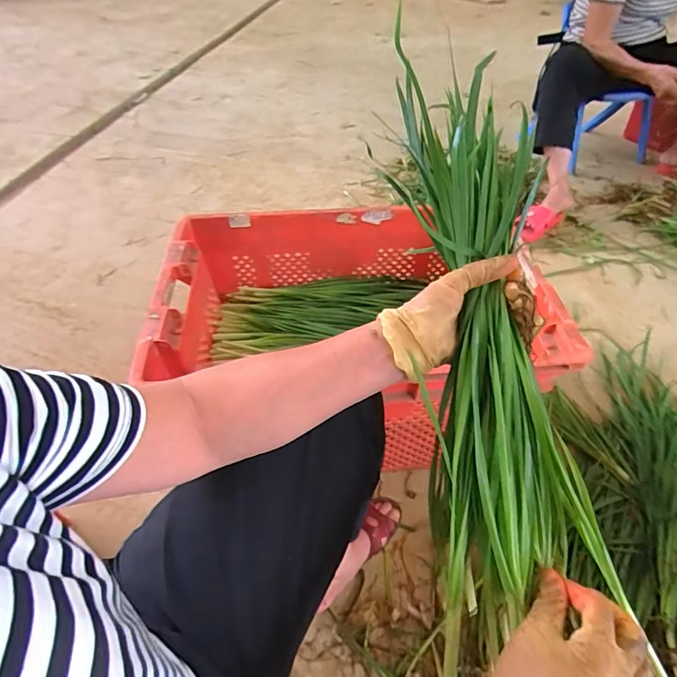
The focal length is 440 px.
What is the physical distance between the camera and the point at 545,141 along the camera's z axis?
136.1 centimetres

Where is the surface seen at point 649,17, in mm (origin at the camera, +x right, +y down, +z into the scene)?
(970, -1001, 1392)

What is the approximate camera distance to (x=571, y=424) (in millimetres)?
838

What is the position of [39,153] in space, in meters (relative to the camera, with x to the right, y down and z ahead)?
(-1.155, -0.713, 1.731)

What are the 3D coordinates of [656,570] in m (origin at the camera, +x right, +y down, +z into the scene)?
(0.436, 0.318, 0.600)

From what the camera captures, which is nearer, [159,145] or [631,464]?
[631,464]

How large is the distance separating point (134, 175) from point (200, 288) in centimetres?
110.5

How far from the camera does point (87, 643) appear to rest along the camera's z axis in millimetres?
206

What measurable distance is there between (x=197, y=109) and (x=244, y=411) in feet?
7.016

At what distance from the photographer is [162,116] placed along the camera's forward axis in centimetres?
200.9

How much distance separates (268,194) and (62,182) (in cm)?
74.2

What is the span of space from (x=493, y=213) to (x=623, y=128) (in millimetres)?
1908

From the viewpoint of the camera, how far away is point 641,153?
1.627 meters

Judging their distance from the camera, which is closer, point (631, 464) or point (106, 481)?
point (106, 481)

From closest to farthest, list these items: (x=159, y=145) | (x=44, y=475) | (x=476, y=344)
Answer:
(x=44, y=475) → (x=476, y=344) → (x=159, y=145)

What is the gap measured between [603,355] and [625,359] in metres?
0.042

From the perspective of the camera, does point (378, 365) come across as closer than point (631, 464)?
Yes

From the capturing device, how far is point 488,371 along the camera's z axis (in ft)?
1.172

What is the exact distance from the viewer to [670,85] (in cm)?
125.3

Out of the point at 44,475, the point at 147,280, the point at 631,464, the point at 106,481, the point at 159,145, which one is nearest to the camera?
the point at 44,475

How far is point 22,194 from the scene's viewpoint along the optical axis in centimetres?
153.6

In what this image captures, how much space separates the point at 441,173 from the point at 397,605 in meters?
0.600

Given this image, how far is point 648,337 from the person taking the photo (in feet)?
3.232
